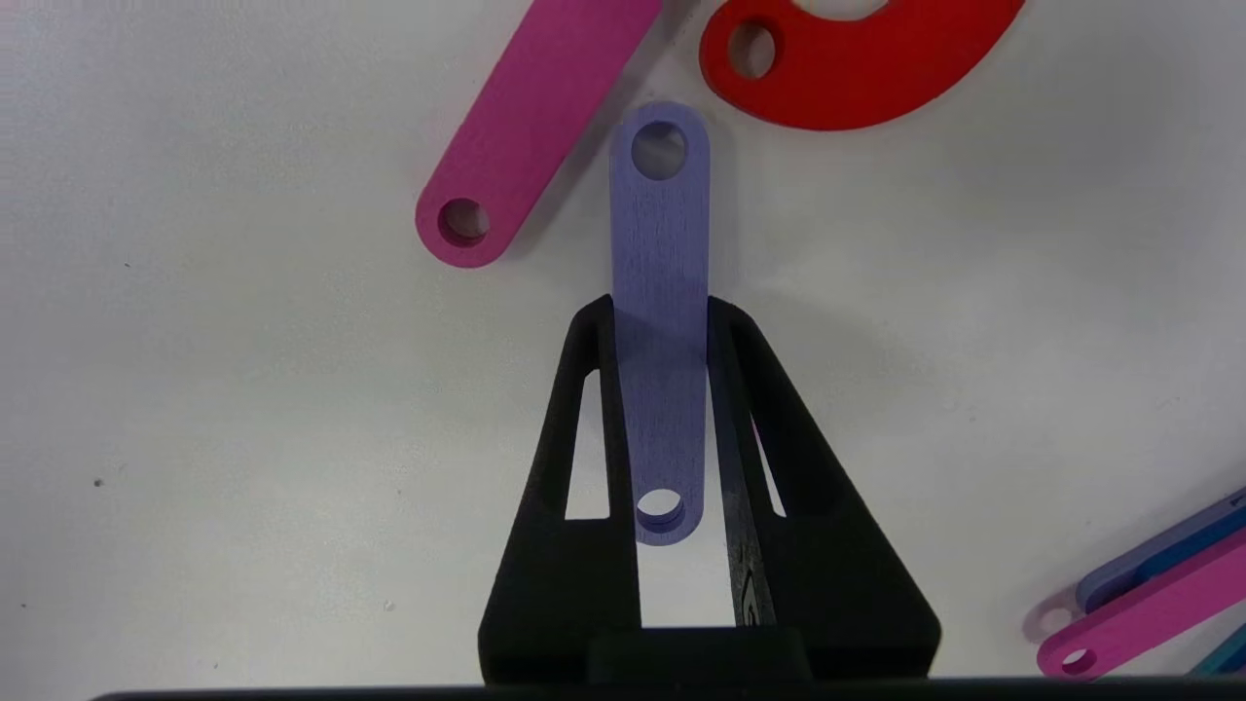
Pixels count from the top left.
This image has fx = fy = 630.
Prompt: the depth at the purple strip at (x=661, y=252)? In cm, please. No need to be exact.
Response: 11 cm.

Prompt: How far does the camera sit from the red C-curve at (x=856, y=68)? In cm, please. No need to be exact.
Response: 11 cm.

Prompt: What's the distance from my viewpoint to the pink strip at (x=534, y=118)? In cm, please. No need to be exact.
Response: 11 cm.

